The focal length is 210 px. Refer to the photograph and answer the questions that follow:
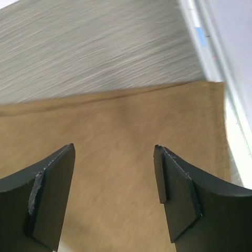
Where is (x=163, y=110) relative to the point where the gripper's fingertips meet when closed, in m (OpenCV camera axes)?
(0.063, -0.040, 0.152)

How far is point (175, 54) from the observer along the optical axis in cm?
29.3

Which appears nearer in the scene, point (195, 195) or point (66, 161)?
point (195, 195)

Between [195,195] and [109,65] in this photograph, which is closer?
[195,195]

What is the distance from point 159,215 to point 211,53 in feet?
0.822

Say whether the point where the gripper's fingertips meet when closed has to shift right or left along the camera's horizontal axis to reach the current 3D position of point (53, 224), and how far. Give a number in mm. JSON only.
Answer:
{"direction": "left", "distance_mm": 28}

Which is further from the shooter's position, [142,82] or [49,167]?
[142,82]

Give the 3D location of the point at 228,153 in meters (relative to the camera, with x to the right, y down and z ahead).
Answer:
(0.148, 0.039, 0.302)

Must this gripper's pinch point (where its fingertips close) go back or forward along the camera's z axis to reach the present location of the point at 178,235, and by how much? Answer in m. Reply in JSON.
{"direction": "back", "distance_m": 0.052}

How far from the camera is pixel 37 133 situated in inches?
12.32

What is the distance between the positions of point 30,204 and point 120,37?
0.889ft

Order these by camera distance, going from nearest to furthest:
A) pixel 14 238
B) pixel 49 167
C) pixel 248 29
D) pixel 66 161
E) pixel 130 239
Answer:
pixel 14 238 < pixel 49 167 < pixel 66 161 < pixel 248 29 < pixel 130 239

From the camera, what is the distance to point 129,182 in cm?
31.2

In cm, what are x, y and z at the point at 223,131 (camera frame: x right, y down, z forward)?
(14.0, 0.8, 29.9)

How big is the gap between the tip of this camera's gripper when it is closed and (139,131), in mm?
159

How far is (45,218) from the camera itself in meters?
0.090

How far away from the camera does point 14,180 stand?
7.9 centimetres

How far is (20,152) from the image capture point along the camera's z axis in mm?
317

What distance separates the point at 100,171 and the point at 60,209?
0.664 ft

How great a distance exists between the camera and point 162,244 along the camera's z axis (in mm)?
316

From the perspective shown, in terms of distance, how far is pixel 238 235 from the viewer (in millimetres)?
56

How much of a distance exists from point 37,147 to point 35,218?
0.843 feet

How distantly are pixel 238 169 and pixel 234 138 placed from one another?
4.5 cm

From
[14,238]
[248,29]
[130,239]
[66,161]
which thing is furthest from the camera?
[130,239]

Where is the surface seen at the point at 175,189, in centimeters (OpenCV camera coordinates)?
(2.4, 3.1, 10.1)

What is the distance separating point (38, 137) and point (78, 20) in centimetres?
18.5

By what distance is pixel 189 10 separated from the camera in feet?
0.958
